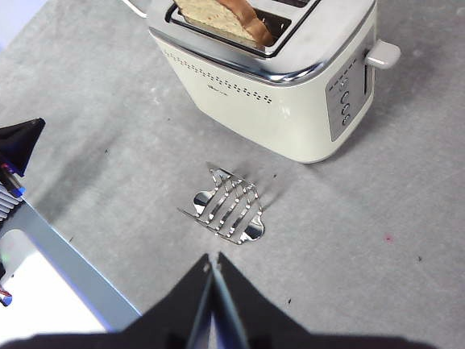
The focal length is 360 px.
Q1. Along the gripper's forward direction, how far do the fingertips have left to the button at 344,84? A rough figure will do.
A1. 27 centimeters forward.

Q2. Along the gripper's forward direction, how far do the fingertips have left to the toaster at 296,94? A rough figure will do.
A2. 25 centimeters forward.

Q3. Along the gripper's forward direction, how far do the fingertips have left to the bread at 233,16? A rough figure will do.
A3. 28 centimeters forward.

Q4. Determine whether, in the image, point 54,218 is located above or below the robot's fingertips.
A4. In the image, point 54,218 is above the robot's fingertips.

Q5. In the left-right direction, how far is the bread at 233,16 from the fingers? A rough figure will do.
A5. 2 centimeters right or so.

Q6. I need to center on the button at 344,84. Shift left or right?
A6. Confirmed: right.

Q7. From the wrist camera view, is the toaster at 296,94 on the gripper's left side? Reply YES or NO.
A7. NO

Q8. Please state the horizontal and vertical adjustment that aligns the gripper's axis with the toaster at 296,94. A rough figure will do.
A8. Shift 8 centimeters right and 3 centimeters up.

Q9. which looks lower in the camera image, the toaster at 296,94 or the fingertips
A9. The fingertips are lower in the camera image.

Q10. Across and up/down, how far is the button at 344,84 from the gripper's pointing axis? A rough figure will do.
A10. Shift 13 centimeters right and 4 centimeters up.

